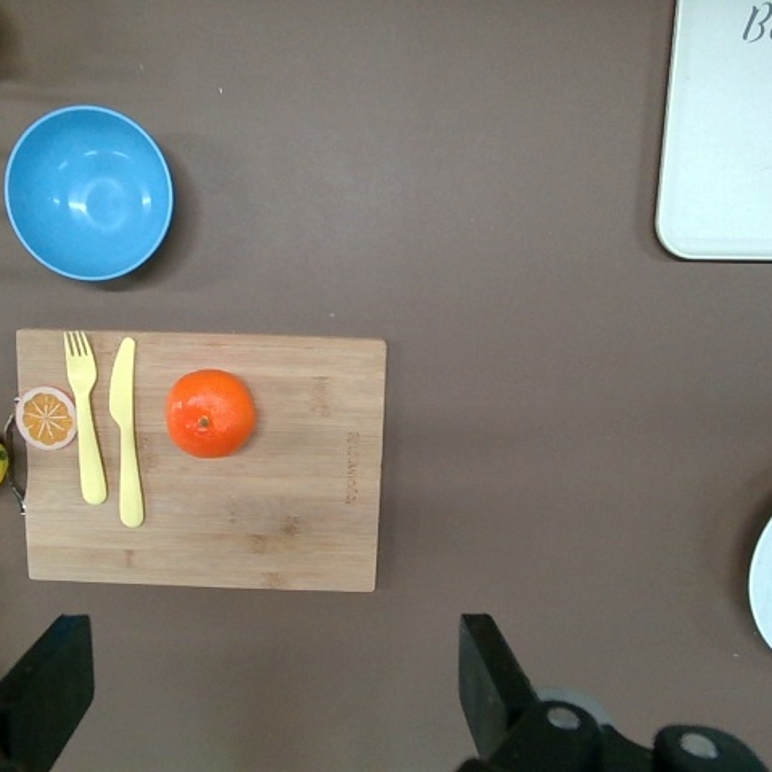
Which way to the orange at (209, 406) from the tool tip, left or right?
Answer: Left.
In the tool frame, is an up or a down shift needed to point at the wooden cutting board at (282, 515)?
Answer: Down.
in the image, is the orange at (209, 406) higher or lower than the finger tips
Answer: Higher.
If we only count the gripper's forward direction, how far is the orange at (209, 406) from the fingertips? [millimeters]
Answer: About 345 mm.
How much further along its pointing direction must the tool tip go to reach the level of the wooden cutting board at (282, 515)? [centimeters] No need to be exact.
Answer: About 41 cm.
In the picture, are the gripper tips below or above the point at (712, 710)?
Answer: Above.
